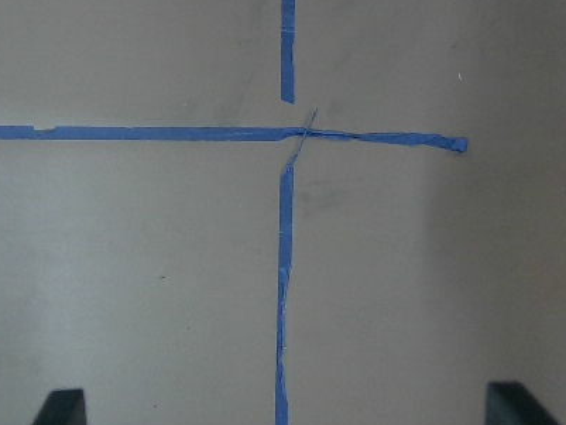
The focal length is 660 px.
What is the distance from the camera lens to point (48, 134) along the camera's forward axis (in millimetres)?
474

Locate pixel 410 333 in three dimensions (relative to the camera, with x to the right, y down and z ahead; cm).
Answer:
(9.6, 9.2, 51.8)

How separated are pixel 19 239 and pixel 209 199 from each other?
5.77 inches

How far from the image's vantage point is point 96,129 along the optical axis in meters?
0.476

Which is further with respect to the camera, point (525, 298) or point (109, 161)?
point (525, 298)

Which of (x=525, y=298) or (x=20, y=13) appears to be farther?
(x=525, y=298)

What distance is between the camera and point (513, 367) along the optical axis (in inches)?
20.79

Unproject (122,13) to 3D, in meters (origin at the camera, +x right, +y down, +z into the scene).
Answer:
(-0.118, -0.146, 0.467)

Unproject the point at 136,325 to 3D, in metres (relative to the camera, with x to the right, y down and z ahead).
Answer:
(-0.112, 0.086, 0.498)

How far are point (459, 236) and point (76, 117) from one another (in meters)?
0.301

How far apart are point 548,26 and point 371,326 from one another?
26.1cm

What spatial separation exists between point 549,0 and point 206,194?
29.3cm

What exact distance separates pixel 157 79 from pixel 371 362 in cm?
26.9

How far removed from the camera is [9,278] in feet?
1.594

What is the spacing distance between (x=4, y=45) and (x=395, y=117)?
0.969 feet

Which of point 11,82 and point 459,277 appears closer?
point 11,82

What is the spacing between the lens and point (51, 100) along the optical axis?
1.545 ft

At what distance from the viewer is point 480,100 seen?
0.498 metres

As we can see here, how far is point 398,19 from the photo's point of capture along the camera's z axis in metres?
0.485

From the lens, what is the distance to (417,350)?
0.520 meters

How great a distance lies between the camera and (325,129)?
1.612ft
